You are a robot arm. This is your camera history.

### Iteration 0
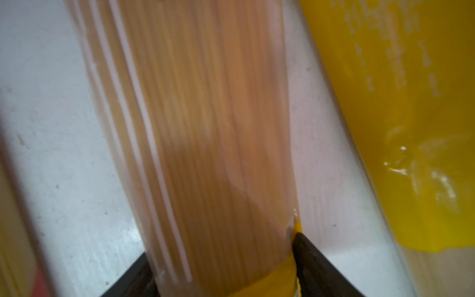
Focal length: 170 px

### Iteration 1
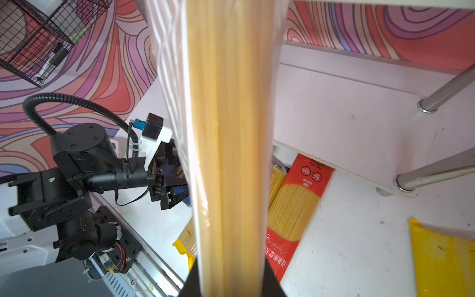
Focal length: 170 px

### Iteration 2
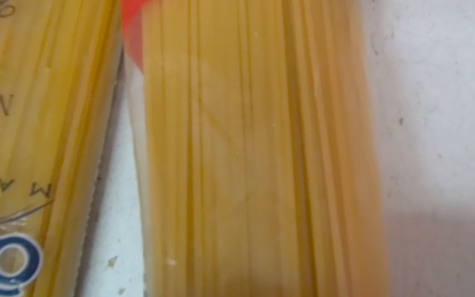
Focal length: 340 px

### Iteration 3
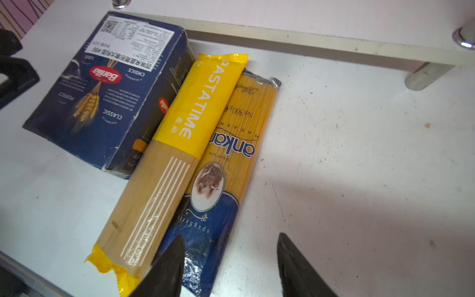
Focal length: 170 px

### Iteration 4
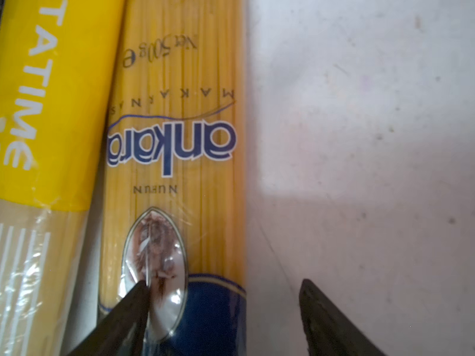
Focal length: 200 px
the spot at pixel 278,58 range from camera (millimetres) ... 113
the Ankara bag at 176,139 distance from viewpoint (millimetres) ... 93
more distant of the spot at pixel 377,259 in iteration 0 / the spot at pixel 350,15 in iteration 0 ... spot at pixel 377,259 in iteration 0
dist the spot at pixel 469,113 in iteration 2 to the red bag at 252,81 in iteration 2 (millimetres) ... 75
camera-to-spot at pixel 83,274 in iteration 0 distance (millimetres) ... 100
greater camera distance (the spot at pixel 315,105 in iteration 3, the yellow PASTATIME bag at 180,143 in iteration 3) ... spot at pixel 315,105 in iteration 3
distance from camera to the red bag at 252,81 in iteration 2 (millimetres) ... 82
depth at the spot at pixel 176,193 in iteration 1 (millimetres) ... 331
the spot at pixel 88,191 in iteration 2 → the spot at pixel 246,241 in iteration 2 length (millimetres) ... 71
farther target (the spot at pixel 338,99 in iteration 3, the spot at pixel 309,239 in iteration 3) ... spot at pixel 338,99 in iteration 3
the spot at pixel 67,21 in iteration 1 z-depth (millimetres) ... 348
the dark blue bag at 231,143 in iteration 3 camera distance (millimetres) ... 219
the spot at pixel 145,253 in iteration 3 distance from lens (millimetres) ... 175
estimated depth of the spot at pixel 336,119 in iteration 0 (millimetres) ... 92
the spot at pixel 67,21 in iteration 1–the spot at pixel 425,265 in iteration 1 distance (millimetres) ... 829
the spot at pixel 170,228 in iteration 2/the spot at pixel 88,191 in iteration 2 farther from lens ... spot at pixel 88,191 in iteration 2
